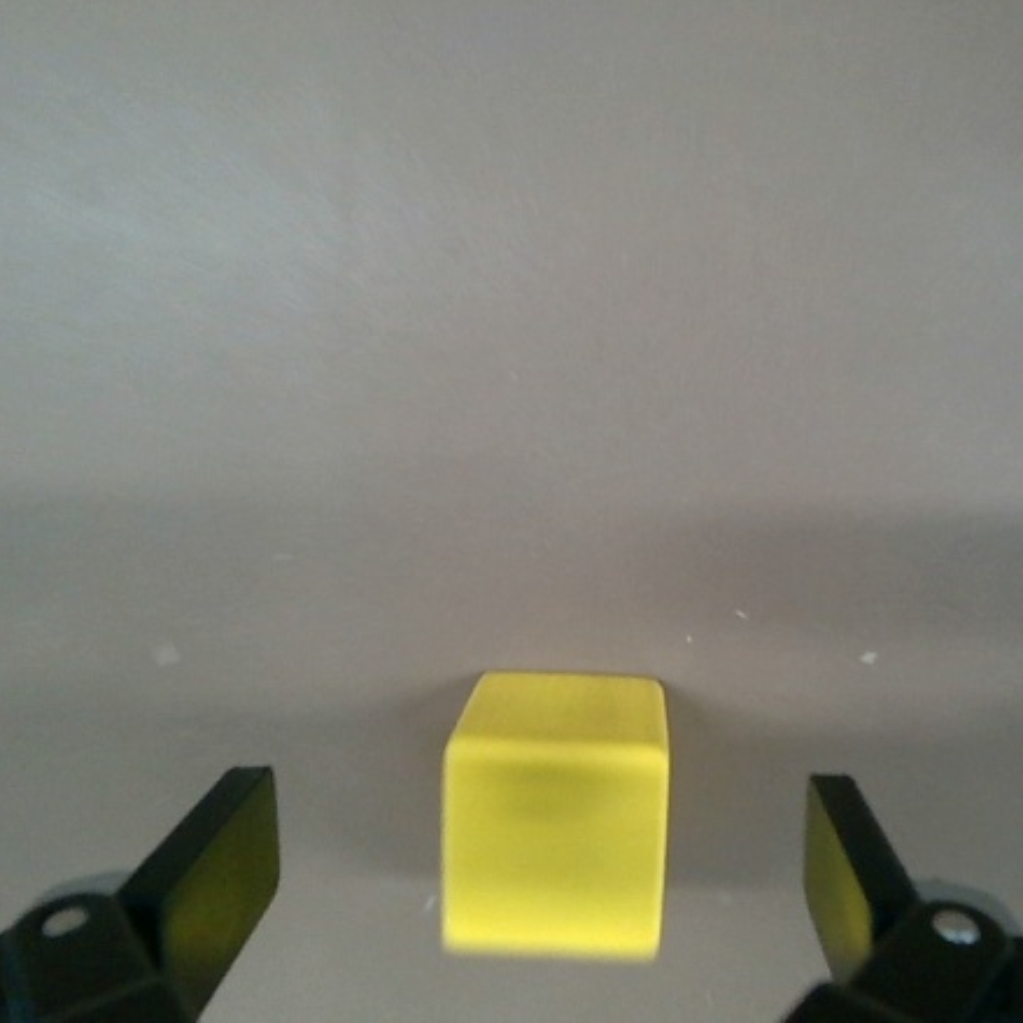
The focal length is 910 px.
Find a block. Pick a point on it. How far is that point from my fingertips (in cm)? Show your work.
Where the fingertips would meet: pixel (550, 795), depth ≈ 16.4 cm
Block: pixel (555, 809), depth ≈ 19.7 cm
Ahead = object depth − fingertip depth = 19.7 − 16.4 = 3.3 cm
Right of the fingertips ≈ -0.1 cm
Down from the fingertips ≈ 1.5 cm
Distance = √(ahead² + right² + down²) = √(3.3² + (-0.1)² + 1.5²) = 3.6 cm
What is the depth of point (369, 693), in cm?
24.4
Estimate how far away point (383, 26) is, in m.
0.223
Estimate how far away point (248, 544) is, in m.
0.239
